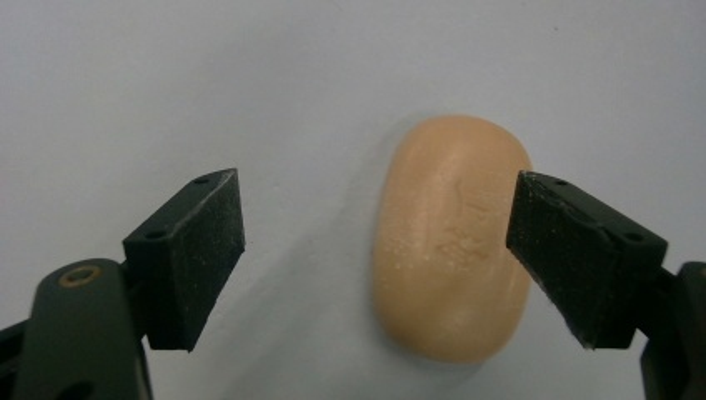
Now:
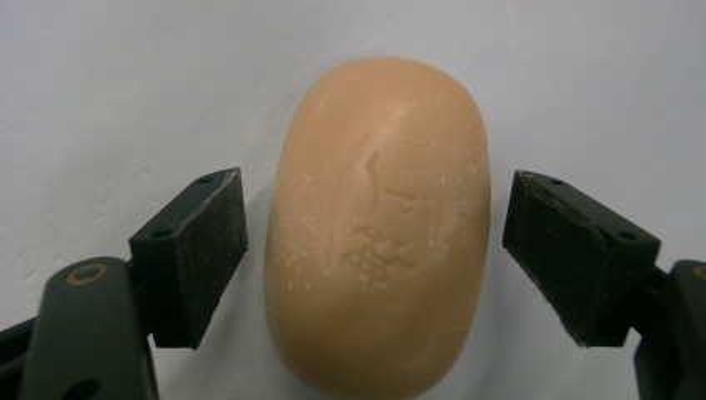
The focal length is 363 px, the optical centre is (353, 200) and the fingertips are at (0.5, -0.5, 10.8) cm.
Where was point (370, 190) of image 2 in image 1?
[456, 203]
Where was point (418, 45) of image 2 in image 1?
[479, 108]
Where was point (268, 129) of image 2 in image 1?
[370, 160]
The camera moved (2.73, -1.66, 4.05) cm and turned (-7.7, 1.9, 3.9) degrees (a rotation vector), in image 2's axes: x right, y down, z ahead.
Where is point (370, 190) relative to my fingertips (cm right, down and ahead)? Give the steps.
Match in image 1: (456, 203)
Lens distortion: small
With the camera's turn undone = (456, 203) rotated by (7.7, -1.9, -3.9) degrees = (442, 148)
Shift in x = 442 - 370 = 72 px
Pixels from centre = 442 - 353 = 89 px
Depth = (focal length * move right - pixels from centre * move ahead) / shift = (363 * 2.73 - 89 * 4.05) / 72 = (990.99 - 360.45) / 72 = 630.54 / 72 = 8.8 cm
Right of the camera = (x - centre x) * depth / focal length = (370 - 353) * 8.8 / 363 = 0.4 cm
Down from the camera = (y - centre y) * depth / focal length = (190 - 200) * 8.8 / 363 = -0.2 cm
From the fingertips = (right, down, depth) - fingertips = (0.4, -0.2, 8.8) - (0.5, -0.5, 10.8) = (-0.1, 0.3, -2.0) cm
Between the fingers? yes
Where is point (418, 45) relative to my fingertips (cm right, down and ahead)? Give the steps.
Match in image 1: (479, 108)
Lens distortion: small
With the camera's turn undone = (479, 108) rotated by (7.7, -1.9, -3.9) degrees = (463, 47)
Shift in x = 463 - 418 = 45 px
Pixels from centre = 463 - 353 = 110 px
Depth = (focal length * move right - pixels from centre * move ahead) / shift = (363 * 2.73 - 110 * 4.05) / 45 = (990.99 - 445.5) / 45 = 545.49 / 45 = 12.1 cm
Right of the camera = (x - centre x) * depth / focal length = (418 - 353) * 12.1 / 363 = 2.2 cm
Down from the camera = (y - centre y) * depth / focal length = (45 - 200) * 12.1 / 363 = -5.2 cm
From the fingertips = (right, down, depth) - fingertips = (2.2, -5.2, 12.1) - (0.5, -0.5, 10.8) = (1.7, -4.7, 1.3) cm
Between the fingers? no
